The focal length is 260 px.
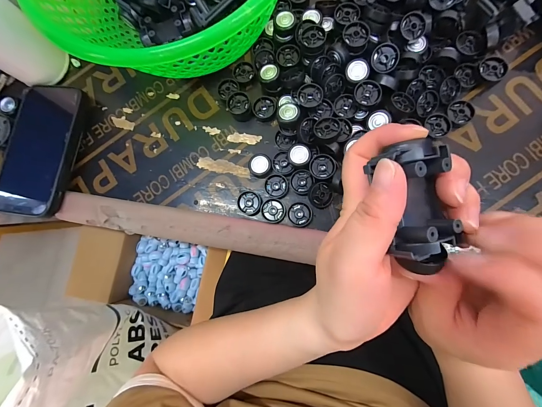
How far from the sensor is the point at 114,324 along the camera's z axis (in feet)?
1.87

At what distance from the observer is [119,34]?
0.977 feet

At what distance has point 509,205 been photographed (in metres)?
0.24

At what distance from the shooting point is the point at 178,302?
2.887 ft

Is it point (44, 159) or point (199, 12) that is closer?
point (199, 12)

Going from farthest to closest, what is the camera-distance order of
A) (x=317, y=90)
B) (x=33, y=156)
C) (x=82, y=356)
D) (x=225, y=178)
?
(x=82, y=356), (x=33, y=156), (x=225, y=178), (x=317, y=90)

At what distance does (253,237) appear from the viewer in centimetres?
25.5

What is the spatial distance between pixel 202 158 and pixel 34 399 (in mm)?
432

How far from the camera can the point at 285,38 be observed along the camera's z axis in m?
0.27

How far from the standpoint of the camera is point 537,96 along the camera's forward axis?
0.828 ft

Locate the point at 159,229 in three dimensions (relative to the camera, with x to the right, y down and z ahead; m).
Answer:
(-0.115, 0.026, 0.267)

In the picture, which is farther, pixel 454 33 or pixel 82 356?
pixel 82 356

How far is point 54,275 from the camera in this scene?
1068 millimetres

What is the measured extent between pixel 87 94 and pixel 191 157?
15.3 cm

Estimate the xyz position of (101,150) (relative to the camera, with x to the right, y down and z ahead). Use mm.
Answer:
(-193, -60, 296)

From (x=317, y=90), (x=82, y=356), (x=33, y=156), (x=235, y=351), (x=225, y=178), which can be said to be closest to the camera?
(x=235, y=351)

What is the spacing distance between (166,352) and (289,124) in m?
0.26

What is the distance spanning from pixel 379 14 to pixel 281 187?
0.19m

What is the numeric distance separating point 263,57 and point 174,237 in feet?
0.69

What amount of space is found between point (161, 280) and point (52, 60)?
736 millimetres

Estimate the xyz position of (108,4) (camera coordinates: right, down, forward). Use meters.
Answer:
(-0.187, -0.229, 0.299)

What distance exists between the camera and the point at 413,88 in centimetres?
25.3

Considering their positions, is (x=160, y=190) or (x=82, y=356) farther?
(x=82, y=356)
